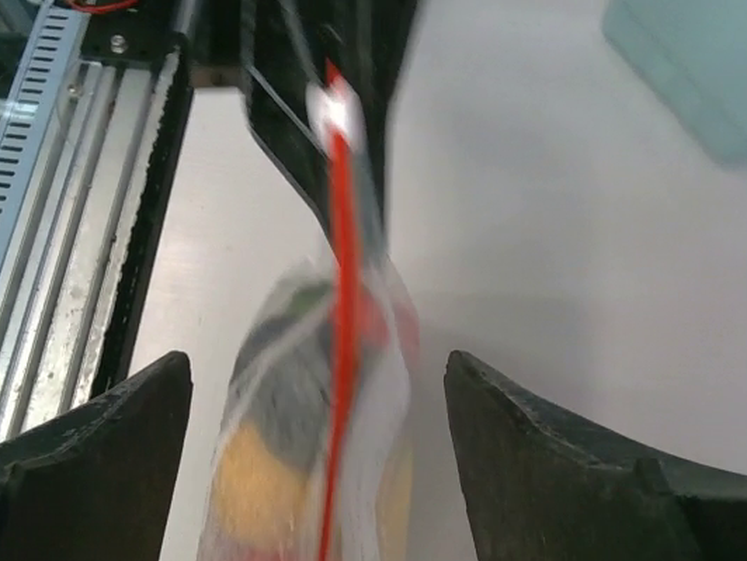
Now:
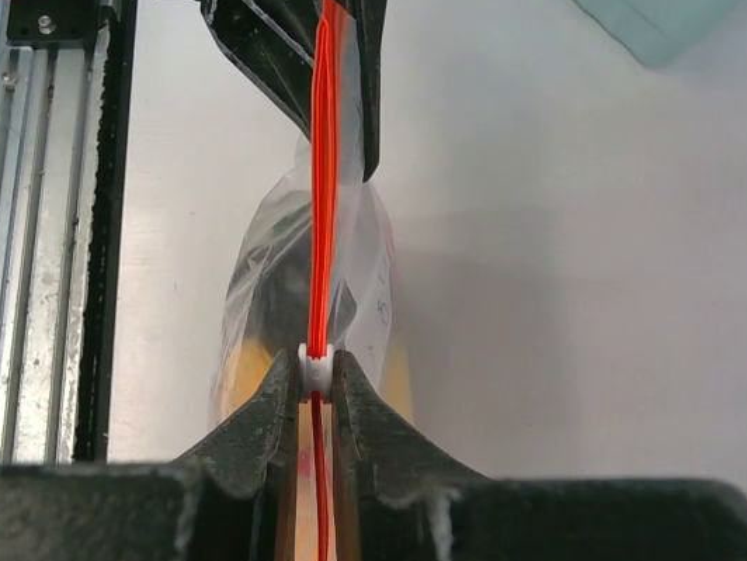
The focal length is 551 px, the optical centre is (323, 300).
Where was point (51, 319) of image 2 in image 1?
[72, 334]
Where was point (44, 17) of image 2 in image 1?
[117, 36]
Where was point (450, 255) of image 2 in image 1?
[484, 330]
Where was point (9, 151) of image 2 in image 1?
[61, 160]
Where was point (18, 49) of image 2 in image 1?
[88, 64]
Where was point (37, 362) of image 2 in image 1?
[51, 374]
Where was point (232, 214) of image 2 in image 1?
[268, 255]
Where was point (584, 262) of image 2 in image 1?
[625, 359]
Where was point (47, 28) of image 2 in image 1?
[118, 48]
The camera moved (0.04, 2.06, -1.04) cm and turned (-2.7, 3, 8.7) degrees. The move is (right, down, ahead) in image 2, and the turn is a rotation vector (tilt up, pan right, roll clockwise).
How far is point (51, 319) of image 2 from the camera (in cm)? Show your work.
Match in image 1: (72, 334)
Lens distortion: small
With the camera's turn undone = (72, 334) rotated by (2.7, -3, -8.7) degrees = (44, 349)
Disparity in y = 349 - 319 = 30 px
Pixels from centre = 349 - 300 = 49 px
Depth = (focal length · move down - pixels from centre · move ahead) / disparity = (551 · 2.06 - 49 · (-1.04)) / 30 = (1135.06 - (-50.96)) / 30 = 1186.02 / 30 = 39.5 cm
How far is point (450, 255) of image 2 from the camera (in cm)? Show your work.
Match in image 1: (484, 330)
Lens distortion: small
With the camera's turn undone = (484, 330) rotated by (2.7, -3, -8.7) degrees = (454, 282)
Disparity in y = 282 - 255 = 27 px
Pixels from centre = 282 - 300 = -18 px
Depth = (focal length · move down - pixels from centre · move ahead) / disparity = (551 · 2.06 - (-18) · (-1.04)) / 27 = (1135.06 - 18.72) / 27 = 1116.34 / 27 = 41.3 cm
